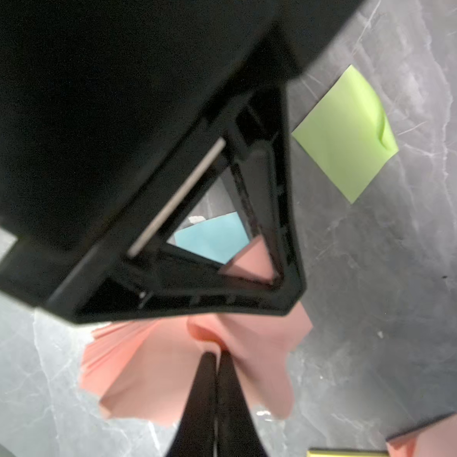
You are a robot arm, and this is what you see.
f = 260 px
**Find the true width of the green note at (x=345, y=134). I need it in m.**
0.073 m

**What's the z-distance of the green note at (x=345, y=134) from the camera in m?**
0.210 m

